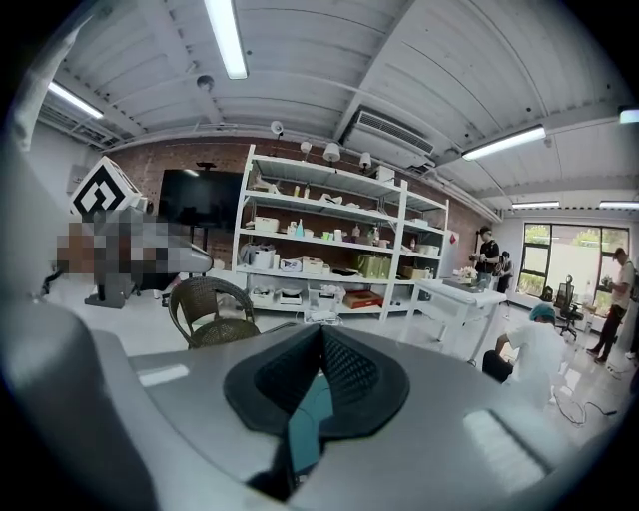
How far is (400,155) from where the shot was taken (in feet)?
6.572

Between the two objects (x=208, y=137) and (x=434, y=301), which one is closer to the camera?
(x=434, y=301)

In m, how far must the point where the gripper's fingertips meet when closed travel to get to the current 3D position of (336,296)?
1.592

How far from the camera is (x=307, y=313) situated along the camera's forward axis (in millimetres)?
1567

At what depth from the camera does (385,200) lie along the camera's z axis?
2402mm

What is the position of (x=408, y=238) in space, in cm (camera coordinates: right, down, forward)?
(158.5, -25.9, 254.2)

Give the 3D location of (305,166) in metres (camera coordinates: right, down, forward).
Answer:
(-0.196, -0.961, 1.543)

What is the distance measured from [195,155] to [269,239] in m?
1.950

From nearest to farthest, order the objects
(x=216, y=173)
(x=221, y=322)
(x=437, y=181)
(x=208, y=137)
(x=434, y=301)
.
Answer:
1. (x=221, y=322)
2. (x=434, y=301)
3. (x=216, y=173)
4. (x=208, y=137)
5. (x=437, y=181)

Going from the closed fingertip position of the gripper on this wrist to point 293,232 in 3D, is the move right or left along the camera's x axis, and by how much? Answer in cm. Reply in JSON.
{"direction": "left", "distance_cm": 32.2}

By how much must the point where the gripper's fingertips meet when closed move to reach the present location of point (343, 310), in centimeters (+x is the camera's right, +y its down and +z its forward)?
(27.7, 69.2, 171.5)

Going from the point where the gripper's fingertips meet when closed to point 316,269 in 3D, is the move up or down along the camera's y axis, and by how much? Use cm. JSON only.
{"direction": "down", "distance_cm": 15.6}

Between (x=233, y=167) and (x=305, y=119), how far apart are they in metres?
1.342

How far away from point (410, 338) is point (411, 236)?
70.59 inches

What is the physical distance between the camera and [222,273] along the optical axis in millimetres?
2075

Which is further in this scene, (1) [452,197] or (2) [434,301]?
(1) [452,197]

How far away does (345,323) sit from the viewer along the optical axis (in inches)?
70.98

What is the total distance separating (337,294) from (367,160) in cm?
171.0

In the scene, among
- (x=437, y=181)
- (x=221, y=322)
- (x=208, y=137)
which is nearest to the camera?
(x=221, y=322)

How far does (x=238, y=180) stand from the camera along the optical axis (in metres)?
1.570

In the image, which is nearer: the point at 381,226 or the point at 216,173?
the point at 216,173

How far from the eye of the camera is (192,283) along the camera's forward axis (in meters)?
0.755

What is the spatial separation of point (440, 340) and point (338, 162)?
2954mm

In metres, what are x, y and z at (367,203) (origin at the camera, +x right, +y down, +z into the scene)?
(0.754, -0.816, 2.382)

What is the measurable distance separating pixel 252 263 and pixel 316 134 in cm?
239.8

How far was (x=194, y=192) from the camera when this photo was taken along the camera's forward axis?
1455 mm

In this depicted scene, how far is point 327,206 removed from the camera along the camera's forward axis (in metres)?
1.662
